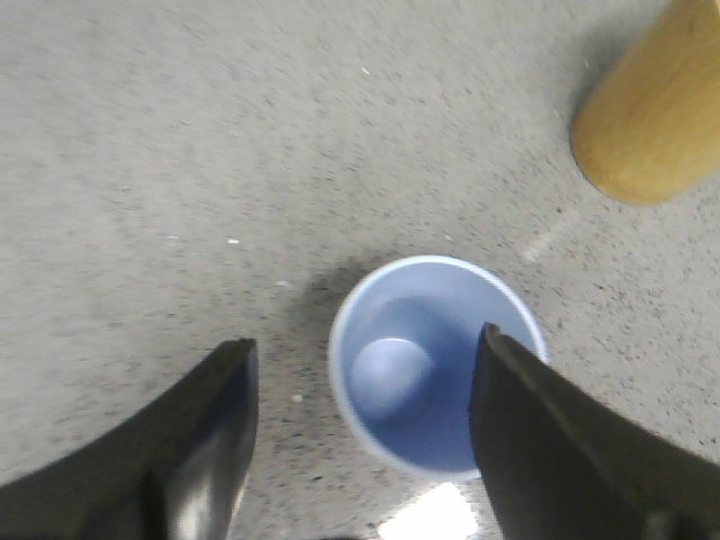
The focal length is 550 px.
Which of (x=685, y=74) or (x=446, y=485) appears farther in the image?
(x=446, y=485)

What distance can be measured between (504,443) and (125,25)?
0.34m

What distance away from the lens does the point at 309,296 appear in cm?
30.3

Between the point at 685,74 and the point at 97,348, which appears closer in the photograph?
the point at 685,74

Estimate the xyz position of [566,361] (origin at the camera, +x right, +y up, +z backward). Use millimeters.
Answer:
(114, -65, -307)

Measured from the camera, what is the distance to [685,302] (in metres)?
0.32

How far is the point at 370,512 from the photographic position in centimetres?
27.4

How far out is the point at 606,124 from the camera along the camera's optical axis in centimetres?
30.7

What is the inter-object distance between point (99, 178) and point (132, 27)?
0.10 m

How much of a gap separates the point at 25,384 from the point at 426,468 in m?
0.21

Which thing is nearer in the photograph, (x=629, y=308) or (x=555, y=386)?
(x=555, y=386)

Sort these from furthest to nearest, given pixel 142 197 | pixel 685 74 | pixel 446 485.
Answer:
pixel 142 197 → pixel 446 485 → pixel 685 74

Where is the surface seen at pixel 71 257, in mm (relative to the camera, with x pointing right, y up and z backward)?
(-154, -6, -296)

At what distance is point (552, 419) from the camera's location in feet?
0.27

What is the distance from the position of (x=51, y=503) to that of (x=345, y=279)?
24.8 centimetres

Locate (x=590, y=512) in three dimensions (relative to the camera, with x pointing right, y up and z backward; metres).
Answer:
(0.030, -0.035, -0.072)

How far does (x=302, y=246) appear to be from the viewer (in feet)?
1.02

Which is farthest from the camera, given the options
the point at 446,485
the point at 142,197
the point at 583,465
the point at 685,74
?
the point at 142,197

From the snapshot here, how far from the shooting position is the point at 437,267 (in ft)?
0.69

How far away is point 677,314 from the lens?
32.2 cm

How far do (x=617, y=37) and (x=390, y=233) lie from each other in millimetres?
212

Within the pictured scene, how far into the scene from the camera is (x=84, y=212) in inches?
11.98

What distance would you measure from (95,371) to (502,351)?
0.24 m
